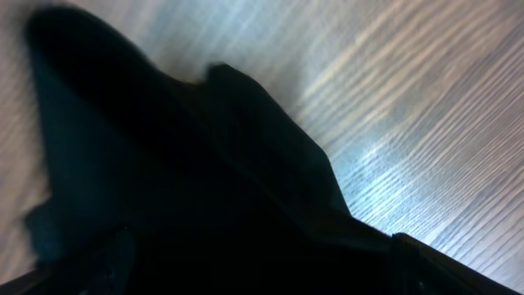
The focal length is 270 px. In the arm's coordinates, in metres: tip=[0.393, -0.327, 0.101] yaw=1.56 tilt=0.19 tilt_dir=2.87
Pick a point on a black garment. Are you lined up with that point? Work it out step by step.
Black garment: pixel (184, 163)
Going straight down, the gripper lands at: (254, 158)
Offset right in the image: about -0.049 m
Offset up in the image: about -0.003 m
Image right, in the arm's axes = (cos(yaw), sin(yaw)) = (cos(1.56), sin(1.56)) = (0.011, 1.000)
Image up, in the arm's axes = (-sin(yaw), cos(yaw)) = (-1.000, 0.011)
Move = offset right * image right + offset up * image up = -0.049 * (0.011, 1.000) + (-0.003) * (-1.000, 0.011) = (0.002, -0.049) m
Goal = tip + move = (0.393, -0.327) + (0.002, -0.049) = (0.395, -0.376) m
Length of the move = sqrt(0.002^2 + (-0.049)^2) = 0.049 m
Lined up (within 0.02 m)? 0.049 >= 0.02, so no
